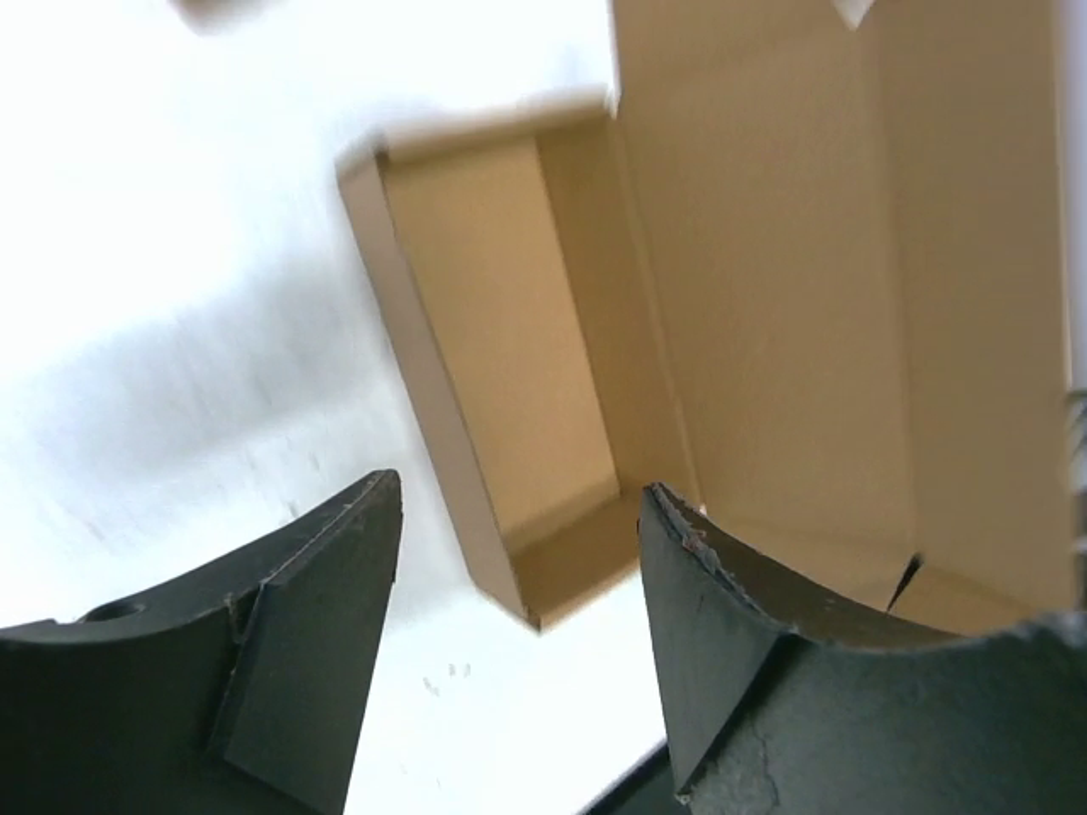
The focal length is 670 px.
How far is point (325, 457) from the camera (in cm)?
25.2
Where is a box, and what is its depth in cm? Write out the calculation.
Position in the image: (765, 287)
Edges: (384, 314), (1064, 314)
Apparent span = 1064 - 384 = 680 px
Real span ≈ 20.7 cm
Distance from the camera = focal length × real span / apparent span = 670 × 20.7 / 680 = 20.4 cm
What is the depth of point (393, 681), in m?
0.278
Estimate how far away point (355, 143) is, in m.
0.245
